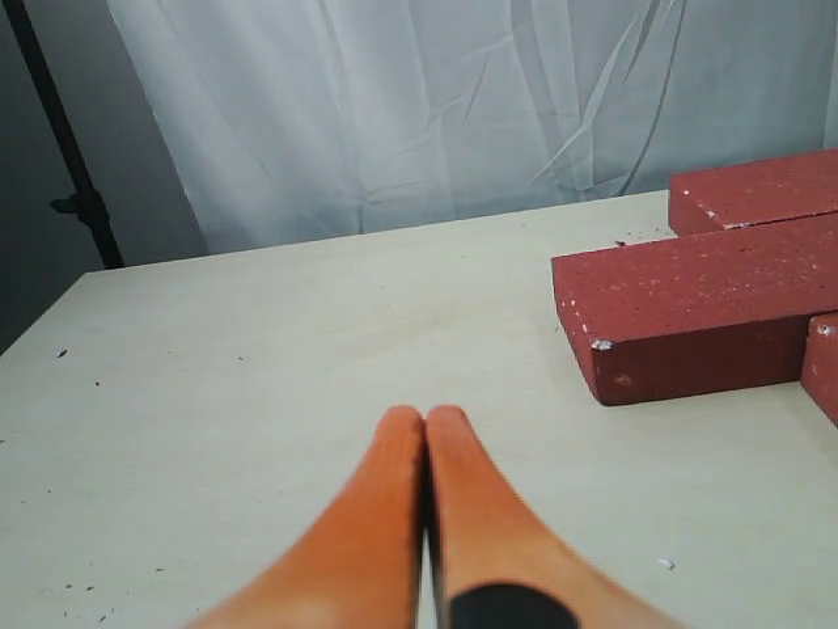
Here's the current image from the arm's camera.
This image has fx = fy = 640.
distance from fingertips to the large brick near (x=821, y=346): 324mm
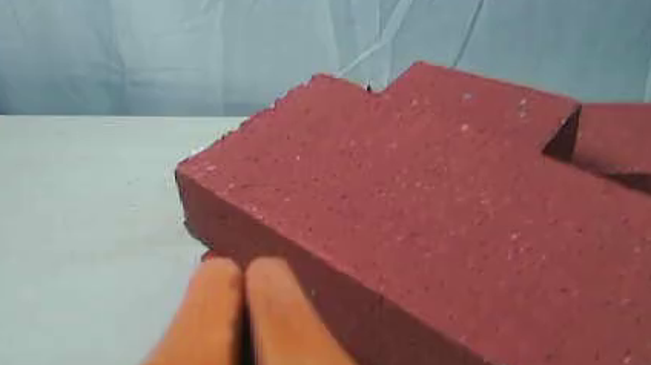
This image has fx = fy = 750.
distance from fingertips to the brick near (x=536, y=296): 219mm
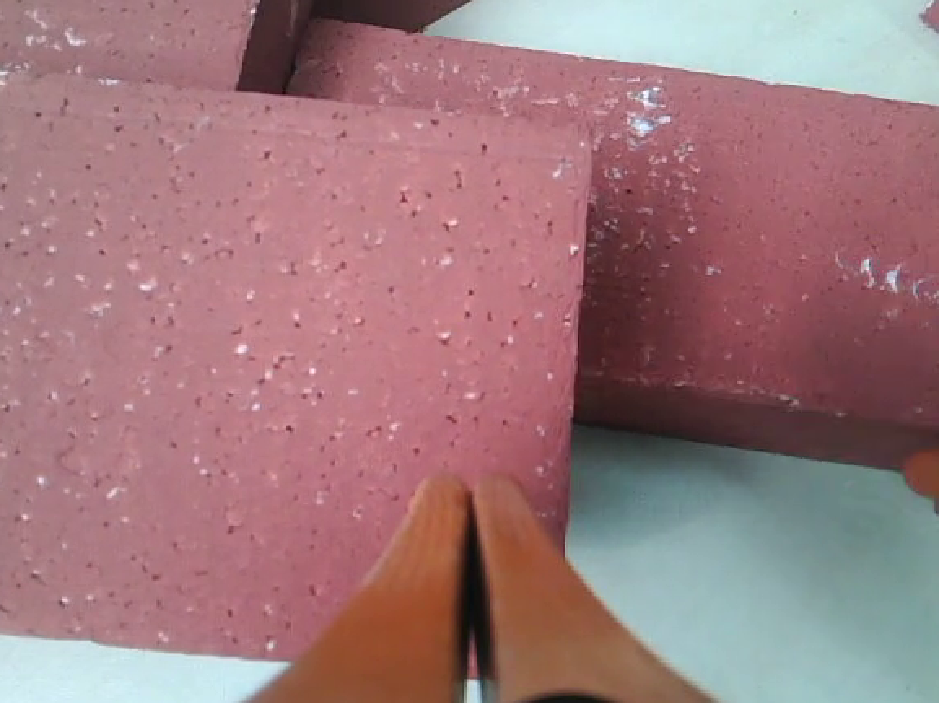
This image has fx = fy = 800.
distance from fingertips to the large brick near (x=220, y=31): 174mm
